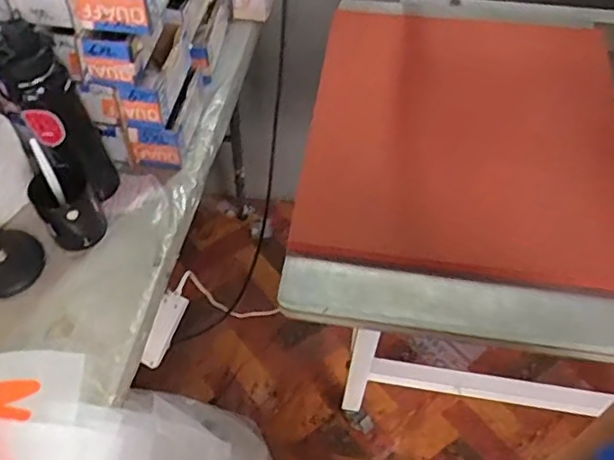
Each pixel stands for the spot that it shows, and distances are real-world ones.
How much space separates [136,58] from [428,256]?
1.954 ft

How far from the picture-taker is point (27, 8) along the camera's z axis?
0.72 m

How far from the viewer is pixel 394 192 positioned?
1029 mm

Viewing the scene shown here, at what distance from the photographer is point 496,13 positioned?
1.23m

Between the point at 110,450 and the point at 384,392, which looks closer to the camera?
the point at 110,450

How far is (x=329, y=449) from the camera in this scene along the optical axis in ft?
4.69

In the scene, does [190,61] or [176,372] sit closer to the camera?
[190,61]

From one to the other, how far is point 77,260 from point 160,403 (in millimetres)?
274

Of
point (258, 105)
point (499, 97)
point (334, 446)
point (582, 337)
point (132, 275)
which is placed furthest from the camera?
point (258, 105)

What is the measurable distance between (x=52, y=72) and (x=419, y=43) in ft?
1.74

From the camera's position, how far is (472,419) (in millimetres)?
1492

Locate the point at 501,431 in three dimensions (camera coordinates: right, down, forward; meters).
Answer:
(0.493, 0.517, 1.488)

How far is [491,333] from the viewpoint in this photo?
63.9 cm

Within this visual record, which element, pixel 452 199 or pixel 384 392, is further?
pixel 384 392

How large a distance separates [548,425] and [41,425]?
1.27 metres

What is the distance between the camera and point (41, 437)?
0.62 meters

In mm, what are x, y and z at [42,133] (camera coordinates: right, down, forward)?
(-349, -126, 760)

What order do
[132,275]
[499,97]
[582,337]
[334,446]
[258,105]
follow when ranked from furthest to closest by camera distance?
[258,105] → [334,446] → [499,97] → [132,275] → [582,337]

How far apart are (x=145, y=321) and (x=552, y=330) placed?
49.4 centimetres

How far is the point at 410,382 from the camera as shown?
1324 millimetres

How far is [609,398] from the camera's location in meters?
1.29

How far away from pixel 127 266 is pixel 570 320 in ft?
1.87

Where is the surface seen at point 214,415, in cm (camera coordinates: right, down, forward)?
(-18.6, 37.0, 112.8)
